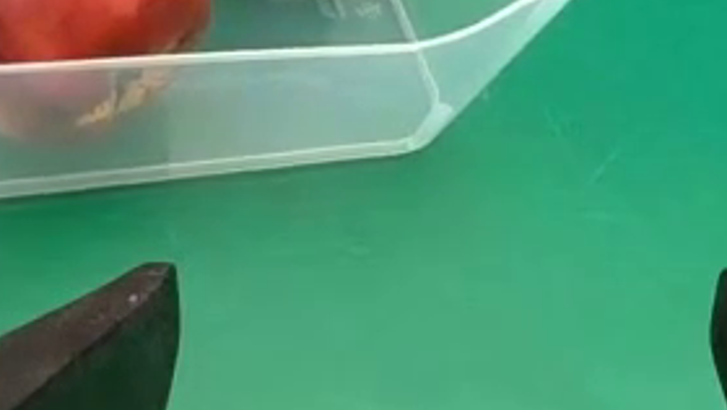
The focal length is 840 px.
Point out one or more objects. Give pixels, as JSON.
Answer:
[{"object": "clear basket", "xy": [154, 76]}]

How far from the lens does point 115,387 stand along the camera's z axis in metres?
0.090

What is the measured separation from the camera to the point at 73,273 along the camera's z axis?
19.9 cm

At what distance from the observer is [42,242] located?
0.656ft

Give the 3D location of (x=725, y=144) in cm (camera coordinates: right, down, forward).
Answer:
(12.8, -2.2, 29.8)

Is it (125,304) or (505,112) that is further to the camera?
(505,112)

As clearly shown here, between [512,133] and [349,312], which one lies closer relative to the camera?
[349,312]

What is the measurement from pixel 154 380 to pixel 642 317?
7.15 inches

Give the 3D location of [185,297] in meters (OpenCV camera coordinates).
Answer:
(-0.043, 0.022, 0.205)

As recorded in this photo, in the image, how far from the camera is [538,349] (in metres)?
0.231

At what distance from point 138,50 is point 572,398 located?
0.142m

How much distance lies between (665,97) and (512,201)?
86 mm

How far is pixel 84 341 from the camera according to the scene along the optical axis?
84 mm

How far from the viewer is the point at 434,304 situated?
227 millimetres

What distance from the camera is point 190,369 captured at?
0.197m

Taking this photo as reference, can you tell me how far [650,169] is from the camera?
0.915 feet

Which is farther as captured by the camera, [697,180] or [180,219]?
[697,180]

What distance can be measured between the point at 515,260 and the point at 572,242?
22 millimetres
